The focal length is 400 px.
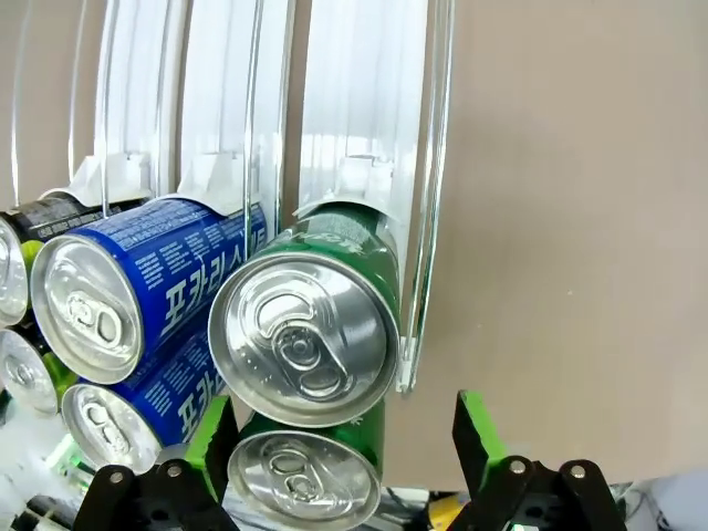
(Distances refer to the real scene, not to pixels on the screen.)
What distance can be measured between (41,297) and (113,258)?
1.48 inches

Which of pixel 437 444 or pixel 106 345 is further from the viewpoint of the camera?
pixel 437 444

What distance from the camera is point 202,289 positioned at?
147 mm

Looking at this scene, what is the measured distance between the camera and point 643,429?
0.26 meters

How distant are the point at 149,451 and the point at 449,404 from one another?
203 millimetres

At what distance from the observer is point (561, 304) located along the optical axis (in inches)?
9.32

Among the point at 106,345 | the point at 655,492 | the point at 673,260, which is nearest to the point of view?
the point at 106,345

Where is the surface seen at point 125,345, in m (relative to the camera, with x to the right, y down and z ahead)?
(-0.071, 0.022, 0.108)

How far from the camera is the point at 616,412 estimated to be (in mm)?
259

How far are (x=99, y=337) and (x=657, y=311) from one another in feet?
1.06

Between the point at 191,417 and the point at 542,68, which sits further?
the point at 542,68

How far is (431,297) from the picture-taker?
24.2 centimetres

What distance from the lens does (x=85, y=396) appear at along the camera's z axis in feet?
0.38

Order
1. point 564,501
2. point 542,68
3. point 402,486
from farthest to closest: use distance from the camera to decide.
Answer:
point 402,486 > point 542,68 > point 564,501

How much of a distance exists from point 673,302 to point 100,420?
34.4 cm

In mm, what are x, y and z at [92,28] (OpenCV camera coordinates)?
(-188, -176, 203)

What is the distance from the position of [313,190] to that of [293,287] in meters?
0.14

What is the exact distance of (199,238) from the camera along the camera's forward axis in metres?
0.15

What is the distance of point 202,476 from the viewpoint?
0.287 feet

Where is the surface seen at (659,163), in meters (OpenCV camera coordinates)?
(0.198, -0.073, 0.201)

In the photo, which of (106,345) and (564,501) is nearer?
(564,501)

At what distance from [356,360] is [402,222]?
0.449 ft

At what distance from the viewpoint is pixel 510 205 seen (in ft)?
0.72
